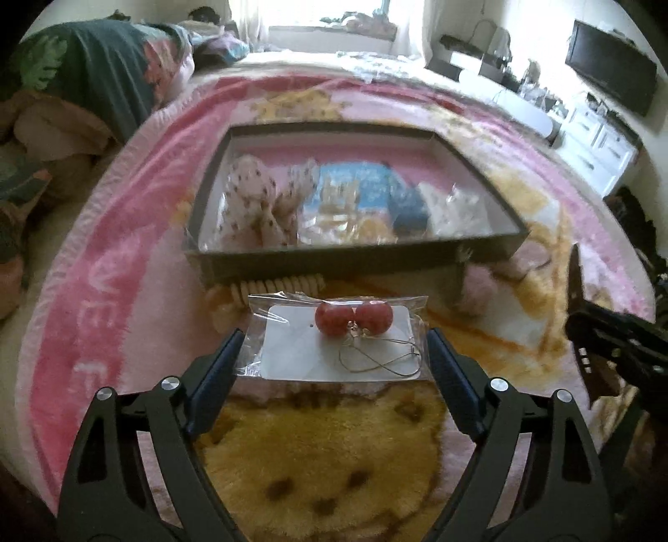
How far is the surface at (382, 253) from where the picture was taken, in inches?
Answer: 6.8
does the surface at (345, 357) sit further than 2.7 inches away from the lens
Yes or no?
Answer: yes
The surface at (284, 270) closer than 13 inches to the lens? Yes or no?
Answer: yes
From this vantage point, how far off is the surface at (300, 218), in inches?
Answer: 7.5
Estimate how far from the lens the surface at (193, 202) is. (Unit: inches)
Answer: 7.0
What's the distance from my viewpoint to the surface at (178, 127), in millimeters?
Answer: 350
